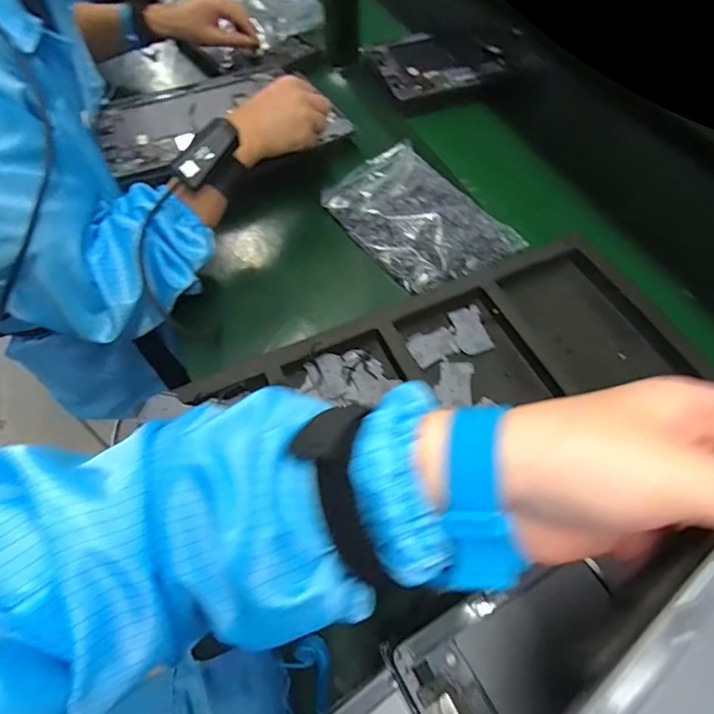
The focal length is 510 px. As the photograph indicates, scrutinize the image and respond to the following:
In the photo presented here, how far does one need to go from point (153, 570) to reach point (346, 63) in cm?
76.3

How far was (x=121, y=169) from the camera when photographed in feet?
1.944

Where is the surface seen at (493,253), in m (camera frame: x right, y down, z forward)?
(0.150, -0.114, 0.557)

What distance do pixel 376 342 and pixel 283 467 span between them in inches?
11.81

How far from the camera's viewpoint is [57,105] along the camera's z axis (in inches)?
18.00

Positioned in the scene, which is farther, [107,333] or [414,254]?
[414,254]

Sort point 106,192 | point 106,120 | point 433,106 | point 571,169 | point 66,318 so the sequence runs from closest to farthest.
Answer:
point 66,318 → point 106,192 → point 106,120 → point 433,106 → point 571,169

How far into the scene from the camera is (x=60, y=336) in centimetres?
65.5

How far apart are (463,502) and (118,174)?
57.6cm

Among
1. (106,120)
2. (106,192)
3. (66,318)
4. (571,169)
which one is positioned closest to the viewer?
(66,318)

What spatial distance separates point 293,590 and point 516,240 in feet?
1.571

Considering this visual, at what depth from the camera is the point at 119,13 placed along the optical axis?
0.694m

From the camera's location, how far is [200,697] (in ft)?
1.606

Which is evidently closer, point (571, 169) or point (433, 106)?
point (433, 106)

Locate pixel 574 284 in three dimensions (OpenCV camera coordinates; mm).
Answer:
(223, -75, 520)

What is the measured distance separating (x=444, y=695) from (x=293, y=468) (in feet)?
0.550

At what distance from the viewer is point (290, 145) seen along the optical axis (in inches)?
21.14

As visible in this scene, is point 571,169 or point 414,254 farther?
point 571,169

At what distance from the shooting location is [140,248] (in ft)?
1.485

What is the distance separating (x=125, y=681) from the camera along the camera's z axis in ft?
0.680

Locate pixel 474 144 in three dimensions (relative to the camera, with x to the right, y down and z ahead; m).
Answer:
(0.174, -0.316, 0.751)

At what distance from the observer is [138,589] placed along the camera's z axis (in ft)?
0.681
